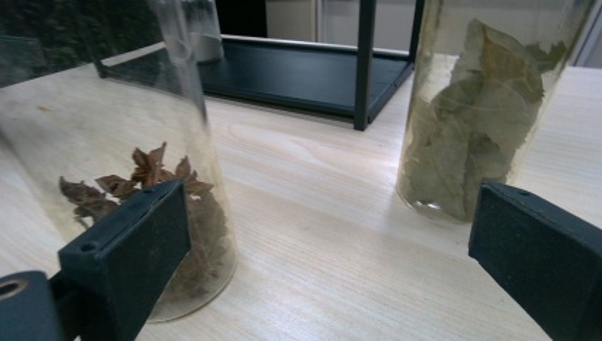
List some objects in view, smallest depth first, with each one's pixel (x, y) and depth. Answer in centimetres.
- glass jar: [115, 110]; 9.0 cm
- dried bay leaf: [547, 61]; 12.9 cm
- glass jar: [486, 76]; 13.3 cm
- black metal rack: [354, 85]; 34.8 cm

